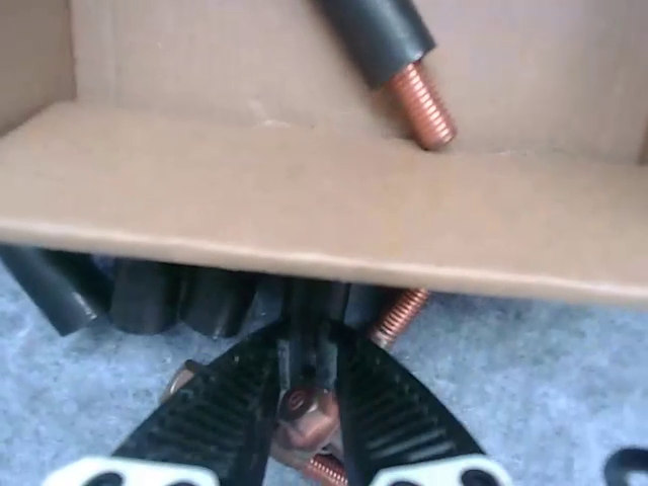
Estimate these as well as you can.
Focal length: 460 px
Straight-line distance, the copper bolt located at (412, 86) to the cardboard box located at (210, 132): 0.049 m.
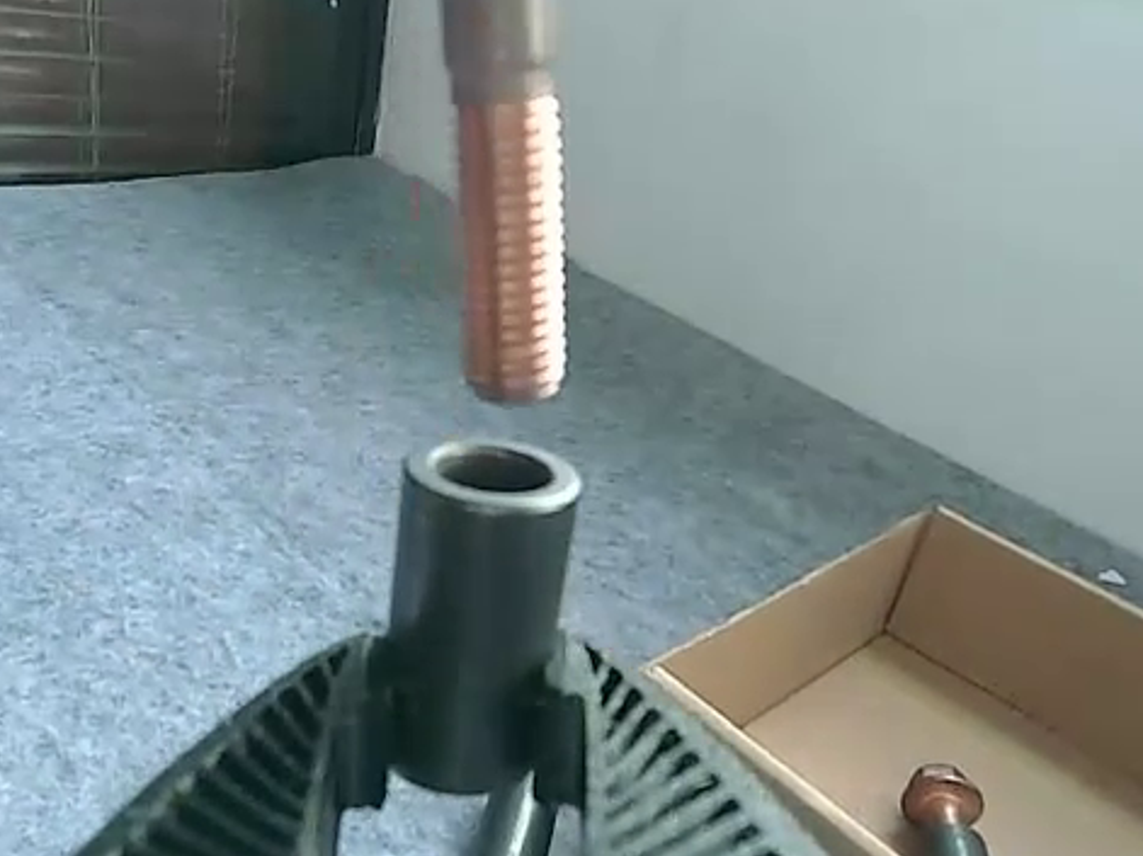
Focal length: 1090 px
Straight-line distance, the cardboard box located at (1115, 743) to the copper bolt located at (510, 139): 0.320 m.
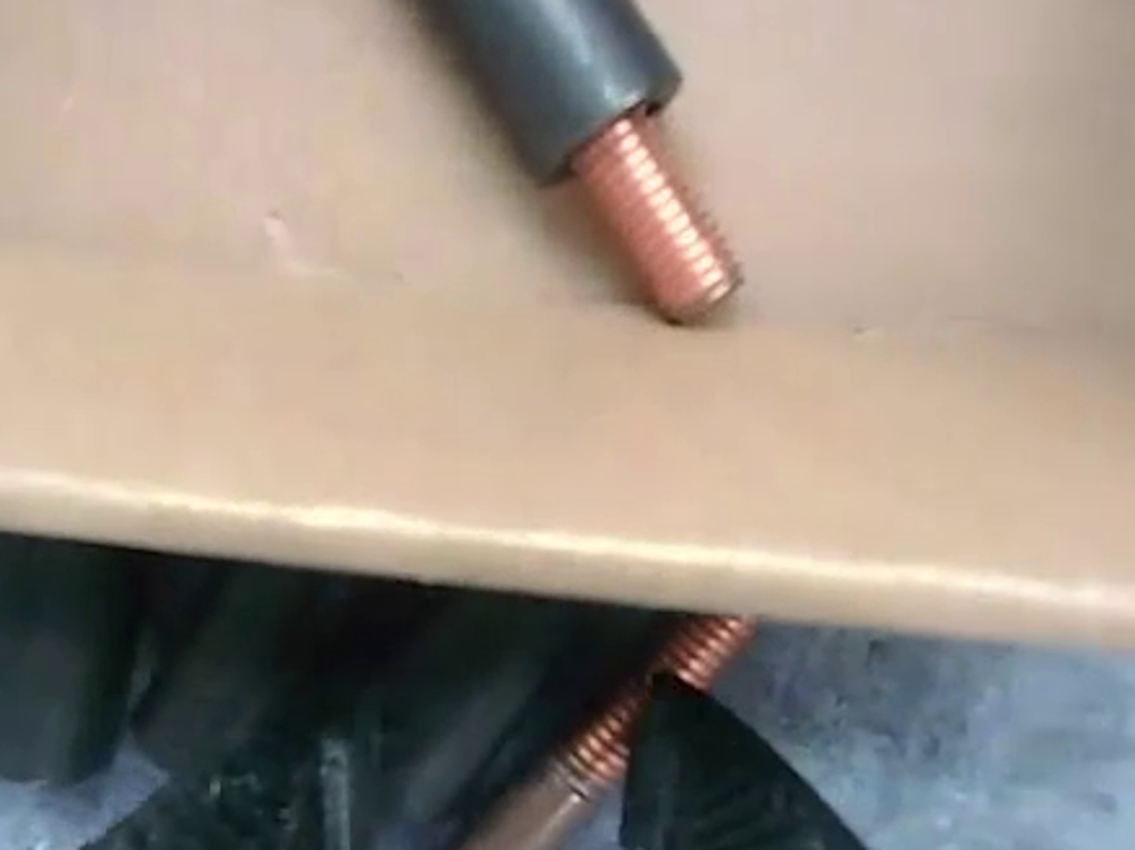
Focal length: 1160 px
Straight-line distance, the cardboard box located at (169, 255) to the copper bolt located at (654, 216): 0.055 m.
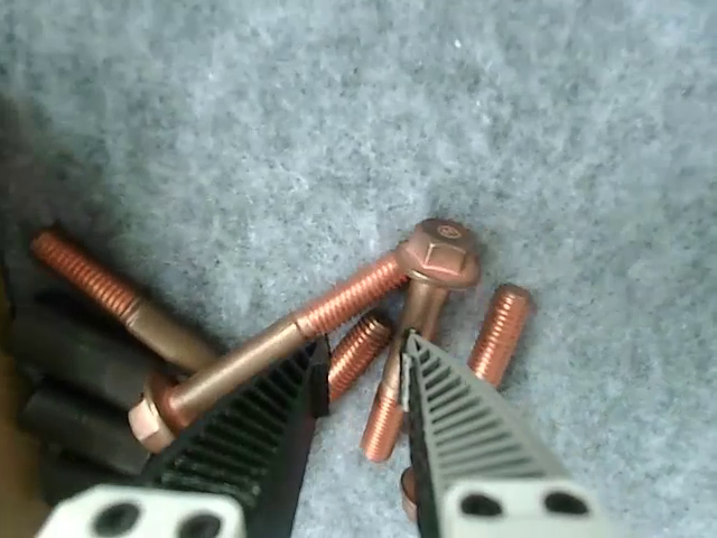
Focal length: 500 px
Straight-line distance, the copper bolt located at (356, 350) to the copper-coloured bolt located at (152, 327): 0.051 m.
